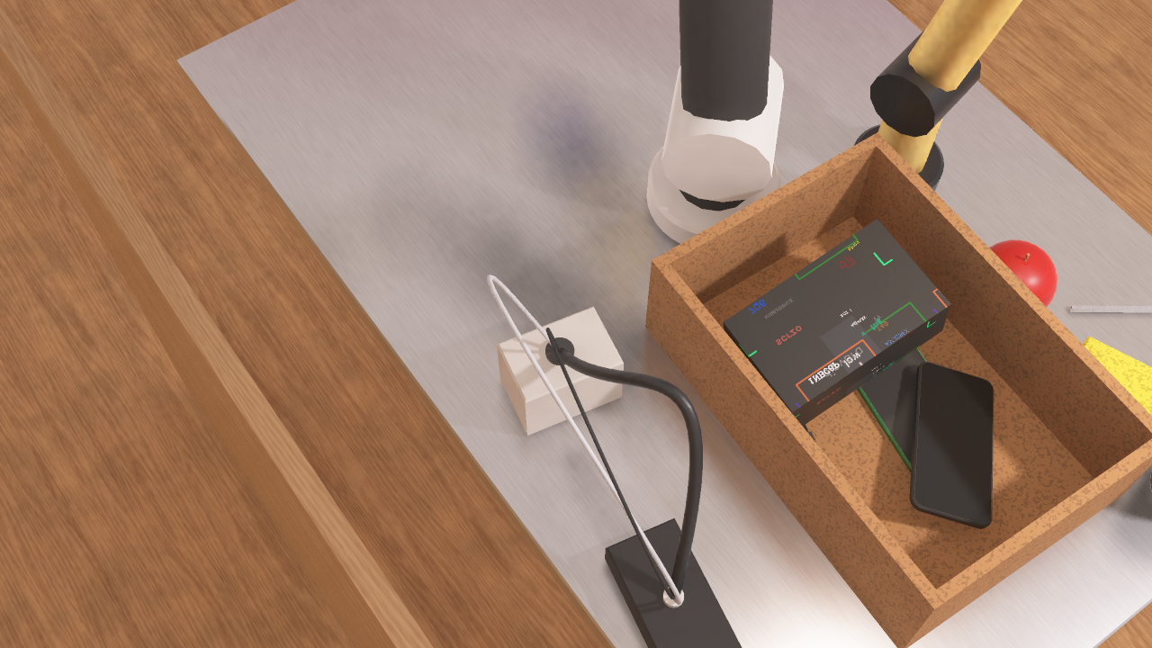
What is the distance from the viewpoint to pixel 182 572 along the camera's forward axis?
179.2cm

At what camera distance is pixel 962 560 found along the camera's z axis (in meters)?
1.147

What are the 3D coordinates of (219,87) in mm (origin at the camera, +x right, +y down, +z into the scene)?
(-386, -255, 1413)

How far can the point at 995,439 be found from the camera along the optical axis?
120.4 cm

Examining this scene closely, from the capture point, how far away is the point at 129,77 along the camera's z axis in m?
2.223

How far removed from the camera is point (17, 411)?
75.29 inches

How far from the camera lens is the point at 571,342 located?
1.170 m

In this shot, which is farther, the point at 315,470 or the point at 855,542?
the point at 315,470

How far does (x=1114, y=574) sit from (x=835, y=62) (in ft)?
2.003

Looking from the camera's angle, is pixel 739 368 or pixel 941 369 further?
pixel 941 369

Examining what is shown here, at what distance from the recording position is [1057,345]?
44.62 inches

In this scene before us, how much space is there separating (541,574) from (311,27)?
0.791m

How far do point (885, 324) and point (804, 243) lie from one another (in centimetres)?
19.0

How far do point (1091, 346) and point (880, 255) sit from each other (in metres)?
0.231

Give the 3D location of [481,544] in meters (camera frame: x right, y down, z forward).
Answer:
(-0.132, 0.306, 1.811)

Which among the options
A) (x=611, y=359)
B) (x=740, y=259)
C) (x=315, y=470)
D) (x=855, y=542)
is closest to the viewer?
(x=855, y=542)

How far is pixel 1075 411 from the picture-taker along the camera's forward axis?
1.159 m
